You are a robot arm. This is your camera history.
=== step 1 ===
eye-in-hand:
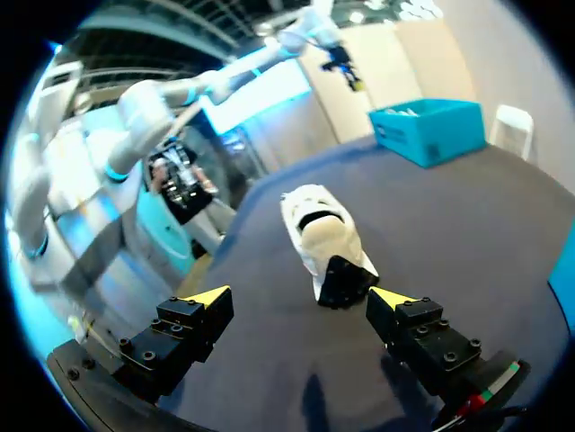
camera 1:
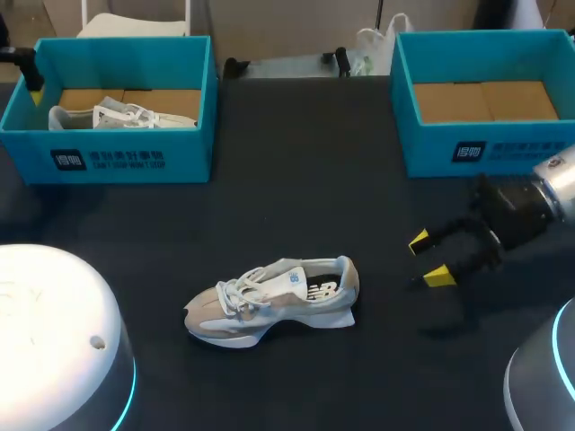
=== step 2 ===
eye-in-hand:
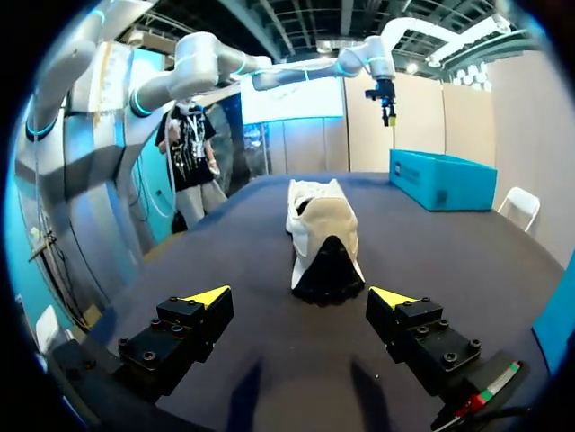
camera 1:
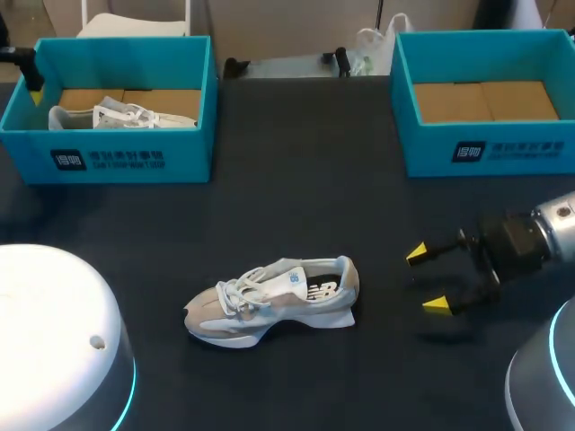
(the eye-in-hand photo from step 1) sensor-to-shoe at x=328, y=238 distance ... 8 inches
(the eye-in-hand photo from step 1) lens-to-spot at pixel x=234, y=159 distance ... 88 inches
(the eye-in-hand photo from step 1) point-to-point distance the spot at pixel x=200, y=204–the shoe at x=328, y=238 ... 54 inches
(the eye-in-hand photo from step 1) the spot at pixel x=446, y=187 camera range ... 12 inches
